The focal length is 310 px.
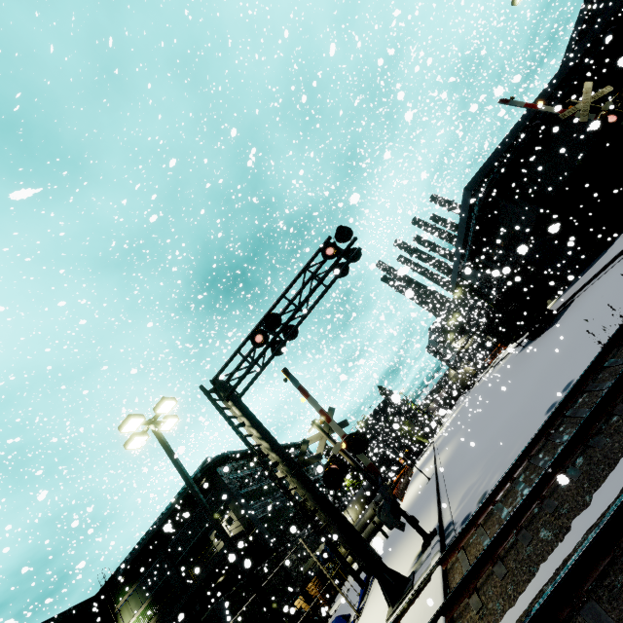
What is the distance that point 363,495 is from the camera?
35.6m

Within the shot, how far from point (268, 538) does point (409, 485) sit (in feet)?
51.3

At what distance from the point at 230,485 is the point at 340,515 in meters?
22.7

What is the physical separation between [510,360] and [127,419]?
3470 centimetres

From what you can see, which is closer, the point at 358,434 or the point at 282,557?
the point at 358,434

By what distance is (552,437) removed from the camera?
23.0 feet

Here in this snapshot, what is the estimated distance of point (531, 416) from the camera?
34.6ft

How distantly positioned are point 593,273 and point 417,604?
2179 centimetres

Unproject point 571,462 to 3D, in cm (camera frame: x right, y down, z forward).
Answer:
(463, 269, 554)

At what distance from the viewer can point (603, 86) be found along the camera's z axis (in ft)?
82.2

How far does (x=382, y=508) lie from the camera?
1002 cm

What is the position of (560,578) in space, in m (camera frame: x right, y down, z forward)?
(2.66, 2.85, 3.33)

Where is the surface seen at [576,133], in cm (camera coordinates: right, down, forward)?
(2121, -1420, 2491)

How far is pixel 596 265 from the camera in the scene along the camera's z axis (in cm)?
2103

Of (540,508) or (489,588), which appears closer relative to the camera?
(489,588)

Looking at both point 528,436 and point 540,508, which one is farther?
point 528,436

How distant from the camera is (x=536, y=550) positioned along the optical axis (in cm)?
473

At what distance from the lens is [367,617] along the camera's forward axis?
9.95m

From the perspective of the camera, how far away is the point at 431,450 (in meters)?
40.2

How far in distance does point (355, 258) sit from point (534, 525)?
977cm

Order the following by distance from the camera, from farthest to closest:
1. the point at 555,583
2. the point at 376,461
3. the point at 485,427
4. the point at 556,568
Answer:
the point at 376,461 > the point at 485,427 > the point at 556,568 > the point at 555,583

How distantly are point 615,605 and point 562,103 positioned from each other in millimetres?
33471

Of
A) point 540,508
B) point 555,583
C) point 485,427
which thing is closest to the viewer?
point 555,583
